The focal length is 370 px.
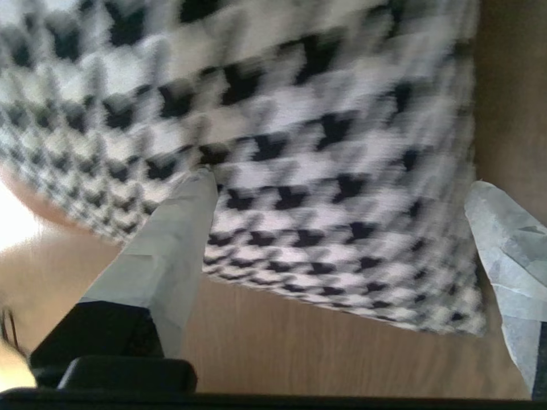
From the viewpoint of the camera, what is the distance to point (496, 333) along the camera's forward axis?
0.286m

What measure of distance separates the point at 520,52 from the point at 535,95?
0.028 m

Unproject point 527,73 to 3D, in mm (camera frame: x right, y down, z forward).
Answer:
(155, -81, 208)

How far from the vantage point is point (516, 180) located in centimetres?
23.5

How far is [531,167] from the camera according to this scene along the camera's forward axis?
0.226 meters

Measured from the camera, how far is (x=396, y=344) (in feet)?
1.160

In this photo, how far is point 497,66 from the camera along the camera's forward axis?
0.707 ft

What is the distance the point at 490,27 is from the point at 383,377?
331mm

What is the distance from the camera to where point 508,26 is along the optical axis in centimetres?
20.4

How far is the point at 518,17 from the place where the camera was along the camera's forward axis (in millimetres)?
200

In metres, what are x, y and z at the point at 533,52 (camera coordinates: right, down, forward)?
(0.155, -0.091, 0.202)

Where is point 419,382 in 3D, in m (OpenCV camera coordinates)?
(0.146, 0.177, 0.350)

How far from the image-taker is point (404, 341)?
1.141 feet

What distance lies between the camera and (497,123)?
0.748 feet
